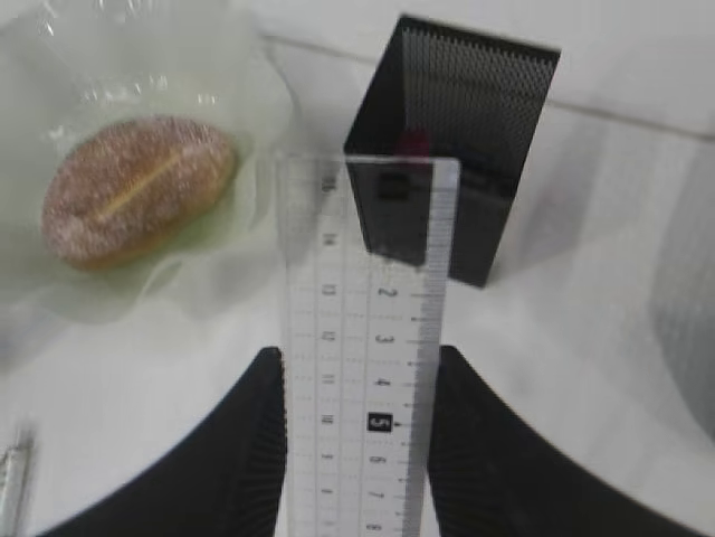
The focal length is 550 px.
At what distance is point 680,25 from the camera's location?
14.03 inches

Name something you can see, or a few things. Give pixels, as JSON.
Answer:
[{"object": "clear ruler", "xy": [363, 324]}]

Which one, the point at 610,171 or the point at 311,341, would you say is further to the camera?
the point at 610,171

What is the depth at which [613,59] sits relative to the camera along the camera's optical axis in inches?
13.88

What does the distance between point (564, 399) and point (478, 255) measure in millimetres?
88

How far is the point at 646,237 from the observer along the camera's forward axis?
307 millimetres

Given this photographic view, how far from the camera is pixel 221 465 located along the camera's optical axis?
0.07m

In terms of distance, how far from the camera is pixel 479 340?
0.970ft

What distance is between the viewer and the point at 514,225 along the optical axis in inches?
12.53

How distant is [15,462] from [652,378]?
331 mm

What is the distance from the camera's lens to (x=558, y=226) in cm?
31.5

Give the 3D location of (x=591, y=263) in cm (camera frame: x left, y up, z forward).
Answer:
(-12.8, -0.9, 30.5)

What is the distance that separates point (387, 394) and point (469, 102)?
0.650 feet

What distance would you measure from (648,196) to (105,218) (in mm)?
298

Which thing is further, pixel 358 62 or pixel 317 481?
pixel 358 62

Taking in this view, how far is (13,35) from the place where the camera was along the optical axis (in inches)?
13.67

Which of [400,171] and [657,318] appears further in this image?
[657,318]

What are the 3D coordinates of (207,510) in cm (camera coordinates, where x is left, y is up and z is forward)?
(1.8, -3.1, 6.5)
